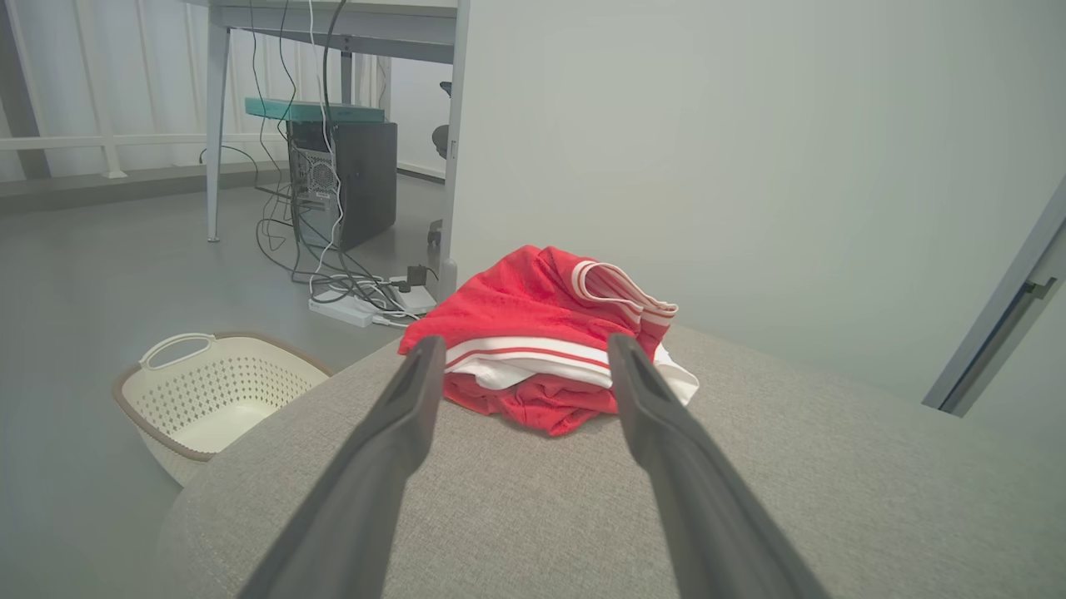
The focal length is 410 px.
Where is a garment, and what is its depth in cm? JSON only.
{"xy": [527, 321], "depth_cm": 29.5}
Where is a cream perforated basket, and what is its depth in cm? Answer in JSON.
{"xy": [194, 400], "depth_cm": 69.5}
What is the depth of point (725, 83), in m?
0.651
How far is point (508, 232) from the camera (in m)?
0.891
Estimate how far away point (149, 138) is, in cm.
173.4
